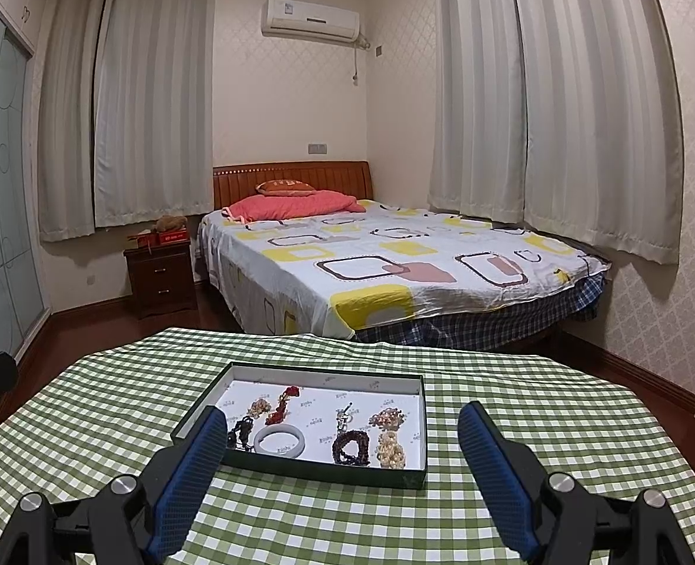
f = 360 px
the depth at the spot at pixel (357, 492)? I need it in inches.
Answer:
about 14.7 in
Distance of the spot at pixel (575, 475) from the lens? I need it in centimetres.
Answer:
about 35.9 cm
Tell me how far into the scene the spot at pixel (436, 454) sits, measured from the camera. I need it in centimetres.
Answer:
about 43.0 cm
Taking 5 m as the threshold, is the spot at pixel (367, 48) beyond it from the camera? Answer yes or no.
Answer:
no
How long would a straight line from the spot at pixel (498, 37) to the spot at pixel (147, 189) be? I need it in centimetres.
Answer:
about 253.5 cm
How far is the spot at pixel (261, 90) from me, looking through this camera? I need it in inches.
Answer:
about 102.8 in
